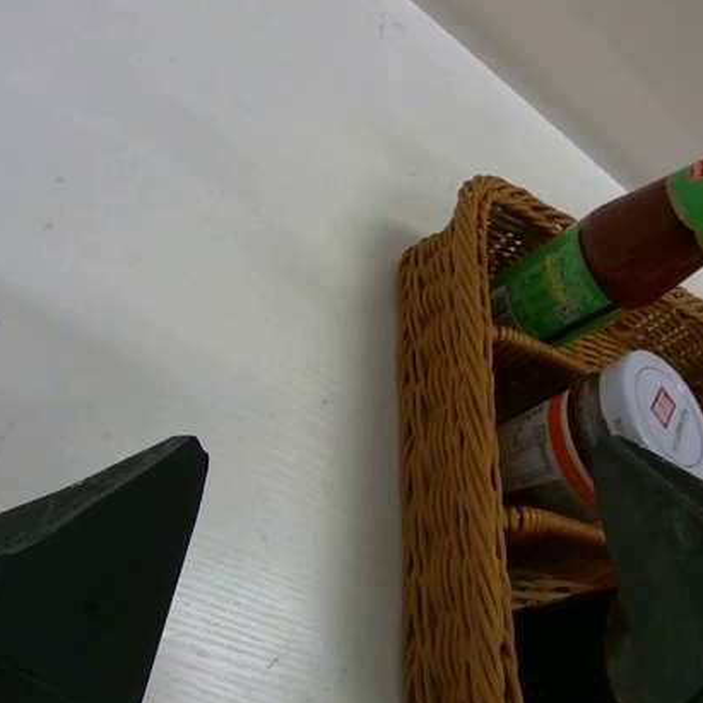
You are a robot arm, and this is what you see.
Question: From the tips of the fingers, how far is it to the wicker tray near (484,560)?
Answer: 108 millimetres

